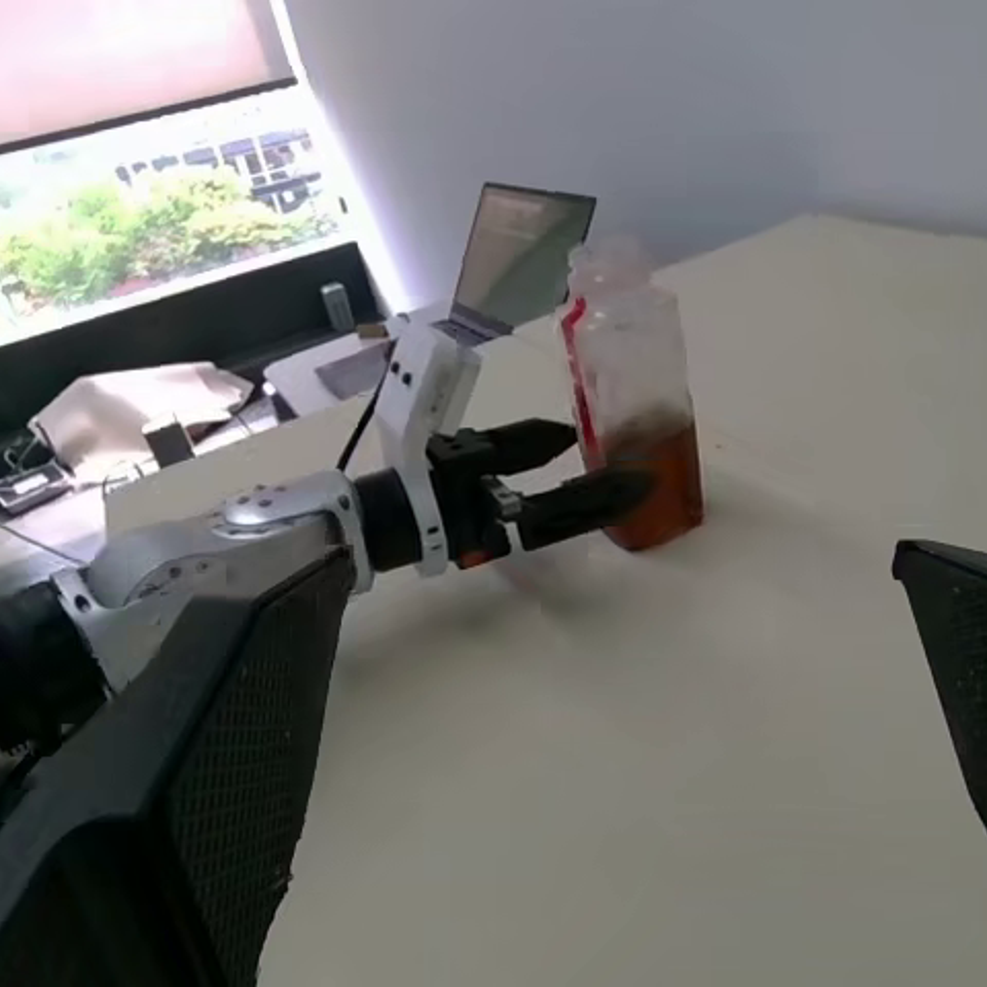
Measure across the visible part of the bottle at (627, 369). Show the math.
True size ≈ 15.6 cm
Endpoints: (607, 243), (655, 543)
Apparent size = √((655 - 607)² + (543 - 243)²) = 304 px
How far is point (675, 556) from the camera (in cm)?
42.6
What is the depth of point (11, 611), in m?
0.315
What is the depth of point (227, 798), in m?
0.066
